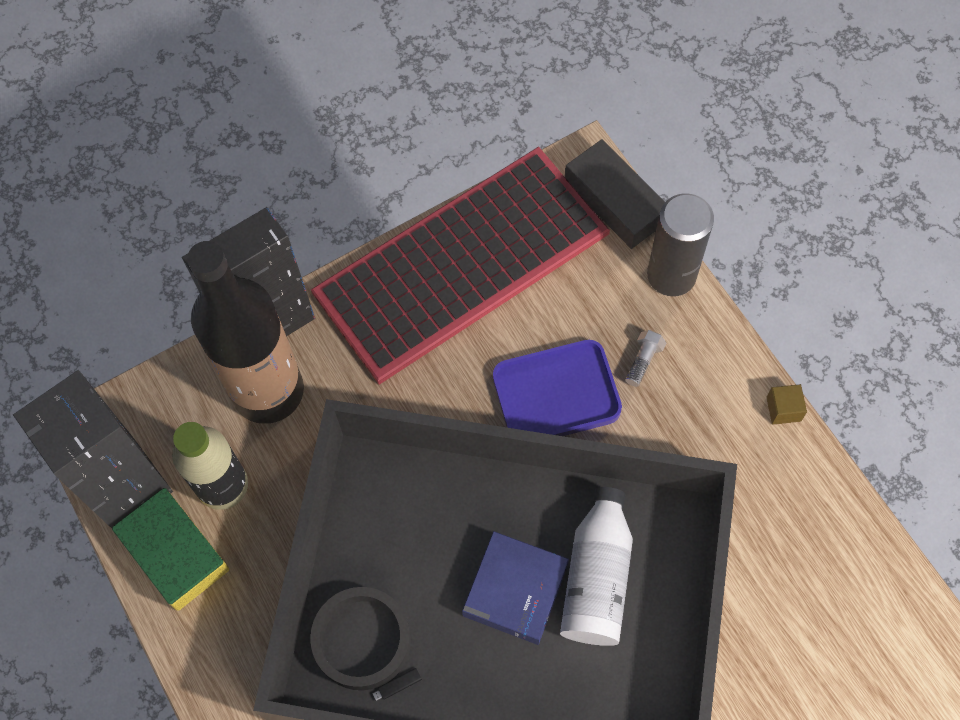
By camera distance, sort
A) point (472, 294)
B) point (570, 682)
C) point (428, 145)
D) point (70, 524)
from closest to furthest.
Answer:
point (570, 682) < point (472, 294) < point (70, 524) < point (428, 145)

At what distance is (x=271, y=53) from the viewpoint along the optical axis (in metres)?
2.53

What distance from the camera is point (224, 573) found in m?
1.27

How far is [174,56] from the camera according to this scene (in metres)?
2.53

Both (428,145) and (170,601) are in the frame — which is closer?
(170,601)

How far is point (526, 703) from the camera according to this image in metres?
1.22

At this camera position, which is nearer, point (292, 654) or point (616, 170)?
point (292, 654)

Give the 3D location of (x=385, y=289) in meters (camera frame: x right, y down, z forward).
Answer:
(-0.100, -0.075, 1.377)

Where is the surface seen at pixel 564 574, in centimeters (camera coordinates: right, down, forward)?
(8.2, 20.9, 126.6)

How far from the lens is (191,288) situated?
2338 mm

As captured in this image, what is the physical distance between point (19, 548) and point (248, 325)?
120.4 cm

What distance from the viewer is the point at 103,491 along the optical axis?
120.4 centimetres

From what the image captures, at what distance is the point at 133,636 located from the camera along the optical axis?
2098mm

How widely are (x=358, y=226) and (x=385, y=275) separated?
1.02 meters

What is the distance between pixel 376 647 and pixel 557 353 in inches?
13.92

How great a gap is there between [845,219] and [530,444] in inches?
51.89

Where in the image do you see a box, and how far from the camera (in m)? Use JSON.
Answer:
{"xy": [615, 193], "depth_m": 1.393}

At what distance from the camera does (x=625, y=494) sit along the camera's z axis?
1.30 m
